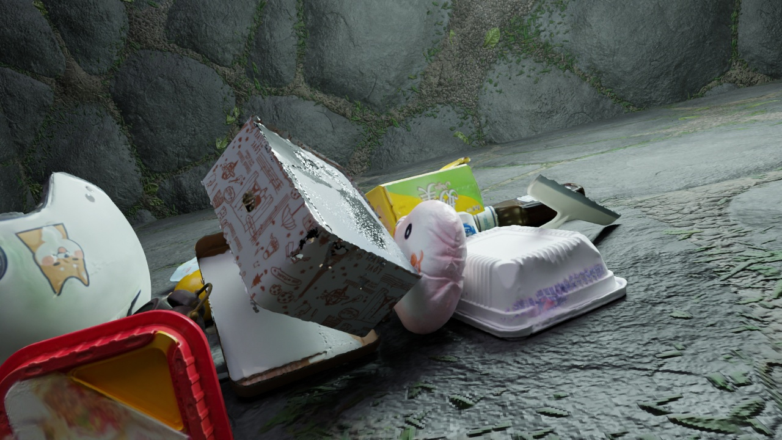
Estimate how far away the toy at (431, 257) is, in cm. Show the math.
Opposite edges: (431, 199), (430, 333)
Physical size ≈ 12.7 cm
Size in the image = sqrt((431 - 430)^2 + (333 - 199)^2) = 134 px
Focal length ≈ 560 px
Depth = focal length * physical size / size in the image = 560 * 12.7 / 134 = 53.1 cm
